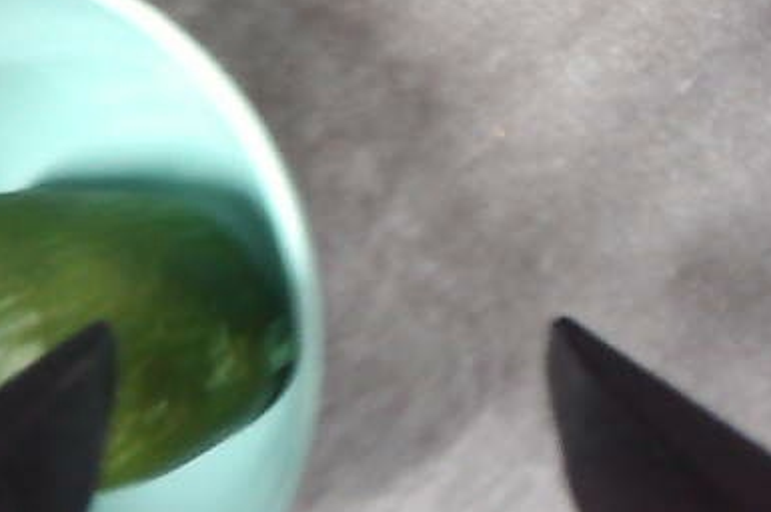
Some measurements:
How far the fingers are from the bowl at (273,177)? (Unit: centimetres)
about 2.6 cm
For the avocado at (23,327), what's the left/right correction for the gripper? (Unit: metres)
left 0.048 m
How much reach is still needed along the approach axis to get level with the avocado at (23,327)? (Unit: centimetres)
about 1.6 cm
